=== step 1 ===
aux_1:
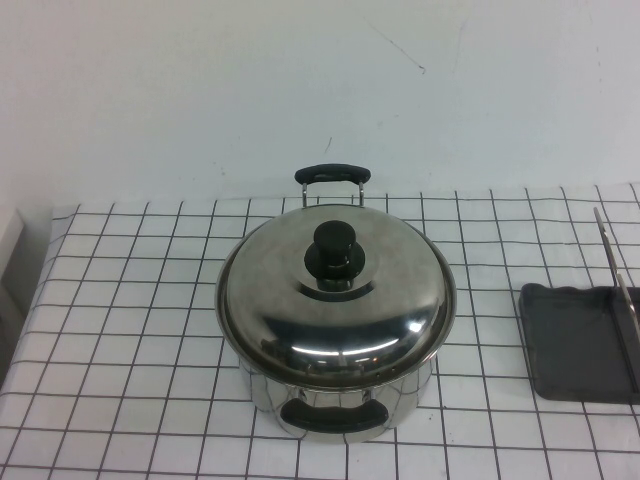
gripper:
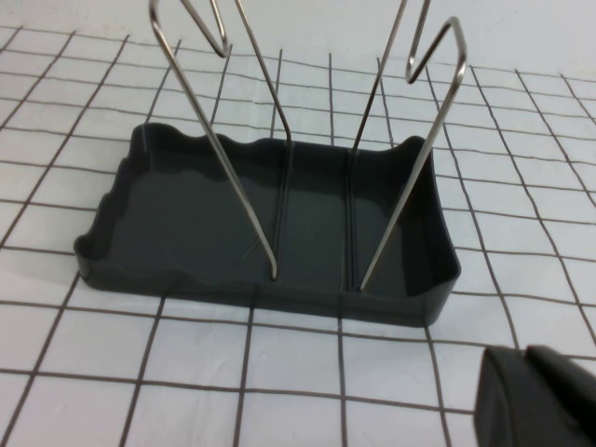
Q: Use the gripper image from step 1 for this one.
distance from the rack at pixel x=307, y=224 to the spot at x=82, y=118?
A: 206mm
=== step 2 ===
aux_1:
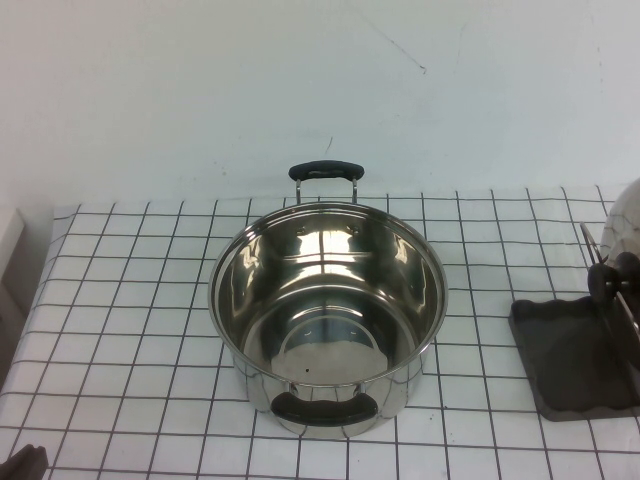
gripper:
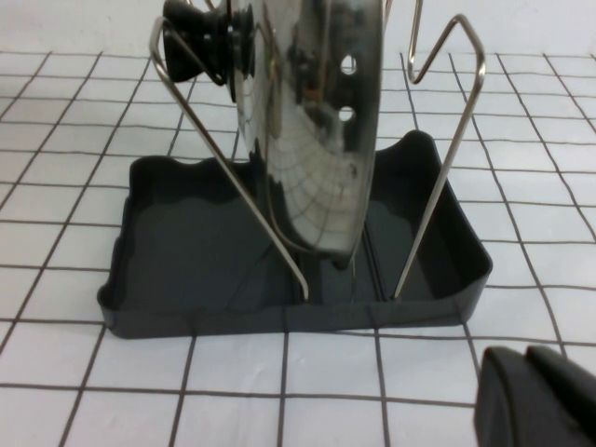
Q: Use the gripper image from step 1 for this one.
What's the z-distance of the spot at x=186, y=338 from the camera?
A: 292mm
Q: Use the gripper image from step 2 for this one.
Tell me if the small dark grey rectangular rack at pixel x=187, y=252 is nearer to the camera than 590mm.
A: yes
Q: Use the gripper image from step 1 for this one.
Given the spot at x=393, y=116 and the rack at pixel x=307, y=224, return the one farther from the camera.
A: the spot at x=393, y=116
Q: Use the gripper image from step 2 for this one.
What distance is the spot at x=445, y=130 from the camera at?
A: 465mm
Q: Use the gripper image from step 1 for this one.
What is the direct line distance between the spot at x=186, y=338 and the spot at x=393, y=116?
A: 293mm
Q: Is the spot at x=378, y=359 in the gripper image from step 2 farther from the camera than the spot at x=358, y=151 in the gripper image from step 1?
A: no
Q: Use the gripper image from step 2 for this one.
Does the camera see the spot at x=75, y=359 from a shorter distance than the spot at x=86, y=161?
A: yes
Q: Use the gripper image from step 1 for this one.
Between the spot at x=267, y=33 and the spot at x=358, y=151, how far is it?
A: 210mm
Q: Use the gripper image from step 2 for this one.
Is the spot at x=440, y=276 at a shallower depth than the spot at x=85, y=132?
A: yes
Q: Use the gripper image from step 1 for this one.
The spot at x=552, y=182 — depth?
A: 440mm
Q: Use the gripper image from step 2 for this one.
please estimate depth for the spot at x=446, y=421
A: 267mm
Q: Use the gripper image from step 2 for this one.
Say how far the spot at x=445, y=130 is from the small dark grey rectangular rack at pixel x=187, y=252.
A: 244mm
